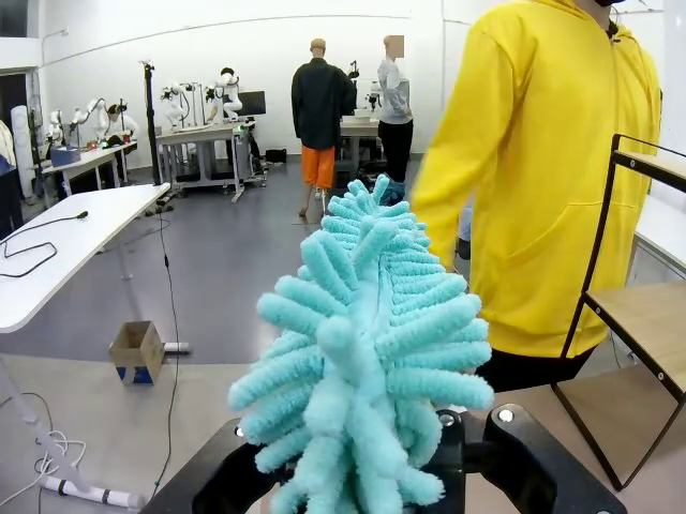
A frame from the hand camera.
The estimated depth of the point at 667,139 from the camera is 57.9in.
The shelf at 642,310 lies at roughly 14.8in from the camera.
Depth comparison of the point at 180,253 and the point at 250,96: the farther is the point at 250,96.
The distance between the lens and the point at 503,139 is 23.2in.
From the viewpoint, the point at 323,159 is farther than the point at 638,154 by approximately 123.3in.
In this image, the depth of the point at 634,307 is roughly 15.0in.
